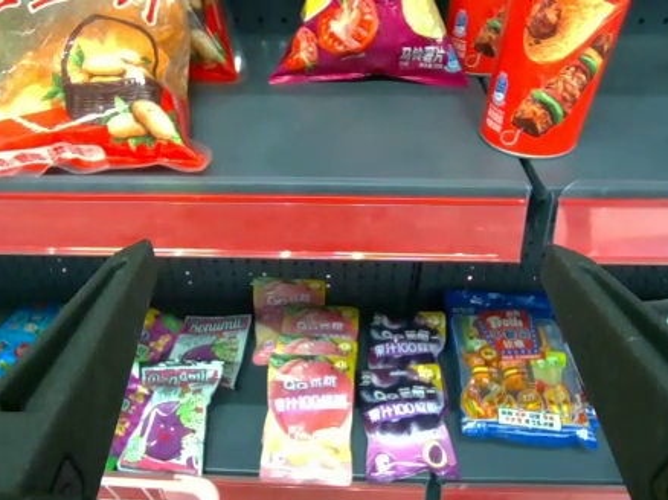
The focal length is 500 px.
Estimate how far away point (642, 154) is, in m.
0.331
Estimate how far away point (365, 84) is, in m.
0.427
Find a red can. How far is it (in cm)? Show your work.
Pixel: (545, 84)
Edge pixels: (498, 62), (598, 83)
Apparent span = sqrt((598 - 498)^2 + (83 - 62)^2) = 102 px
Actual span ≈ 6.1 cm
Distance from the camera = focal length * actual span / apparent span = 500 * 6.1 / 102 = 29.9 cm
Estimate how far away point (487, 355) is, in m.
0.674
